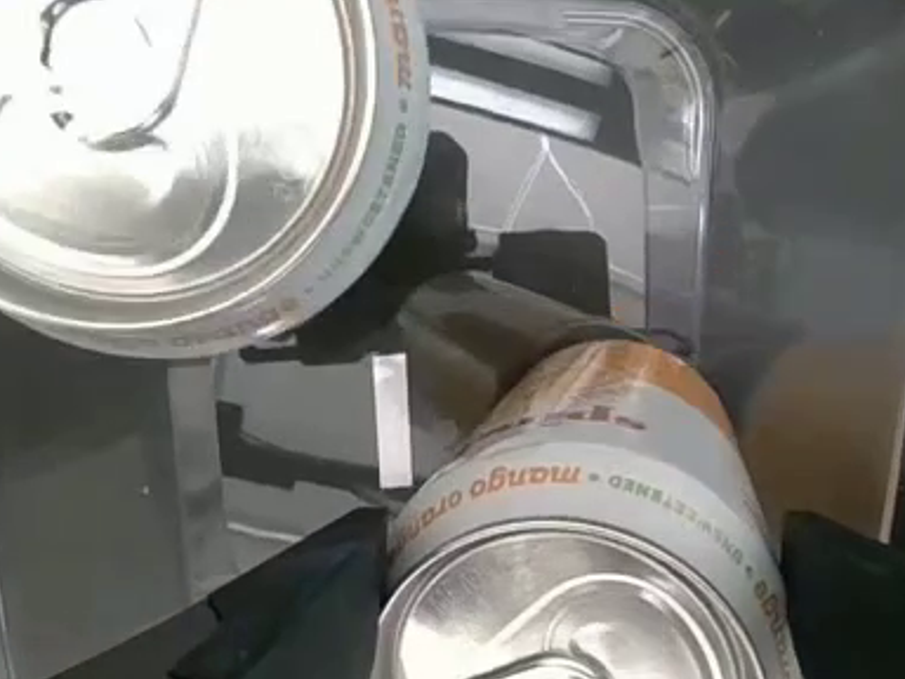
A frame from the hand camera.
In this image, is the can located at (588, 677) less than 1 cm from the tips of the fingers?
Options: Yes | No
No
